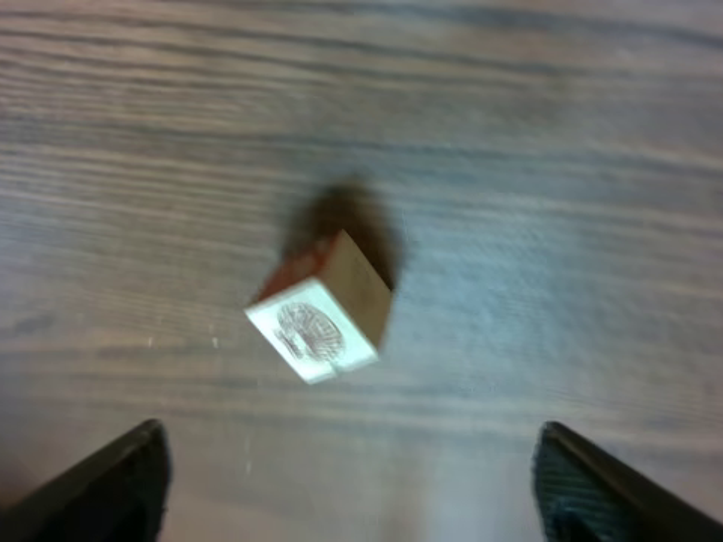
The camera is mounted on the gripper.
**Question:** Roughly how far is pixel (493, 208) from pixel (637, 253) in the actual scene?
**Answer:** Around 0.042 m

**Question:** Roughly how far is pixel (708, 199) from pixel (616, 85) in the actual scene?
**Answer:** Around 0.039 m

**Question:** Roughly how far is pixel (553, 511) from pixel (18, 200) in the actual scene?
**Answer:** Around 0.199 m

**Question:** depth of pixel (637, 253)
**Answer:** Around 0.137 m

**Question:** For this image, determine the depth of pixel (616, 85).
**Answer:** Around 0.115 m

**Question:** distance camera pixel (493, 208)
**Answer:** Around 0.139 m

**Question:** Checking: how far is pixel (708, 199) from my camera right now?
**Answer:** Around 0.125 m

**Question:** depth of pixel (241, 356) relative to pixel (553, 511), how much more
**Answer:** Around 0.111 m

